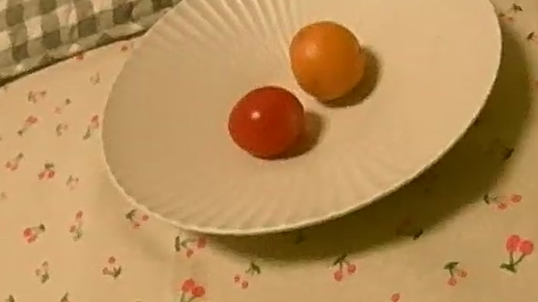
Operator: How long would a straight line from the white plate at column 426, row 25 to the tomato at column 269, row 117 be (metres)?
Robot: Around 0.100 metres
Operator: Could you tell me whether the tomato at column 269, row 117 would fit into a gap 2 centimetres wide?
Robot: No
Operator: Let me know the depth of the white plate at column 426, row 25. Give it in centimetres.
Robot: Around 34.0 centimetres
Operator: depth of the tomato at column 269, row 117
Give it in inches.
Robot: Around 12.9 inches
